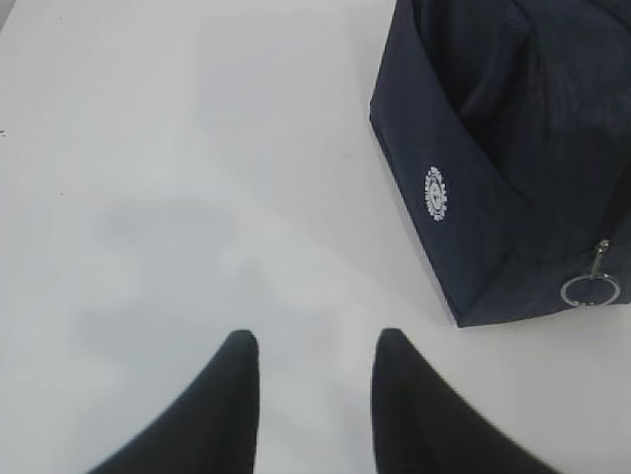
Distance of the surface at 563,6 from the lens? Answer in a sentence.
Seen from the camera, the surface at 563,6 lies at a depth of 23.9 cm.
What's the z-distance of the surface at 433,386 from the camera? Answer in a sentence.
The scene depth at the surface at 433,386 is 9.4 cm.
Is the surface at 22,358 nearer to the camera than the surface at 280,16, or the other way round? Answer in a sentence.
Between the surface at 22,358 and the surface at 280,16, the nearer to the camera turns out to be the surface at 22,358.
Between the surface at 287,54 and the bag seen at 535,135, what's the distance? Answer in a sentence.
The surface at 287,54 and the bag seen at 535,135 are 31.7 cm apart.
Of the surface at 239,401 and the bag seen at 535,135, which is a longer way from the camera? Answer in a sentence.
Of the surface at 239,401 and the bag seen at 535,135, the more distant from the viewpoint is the bag seen at 535,135.
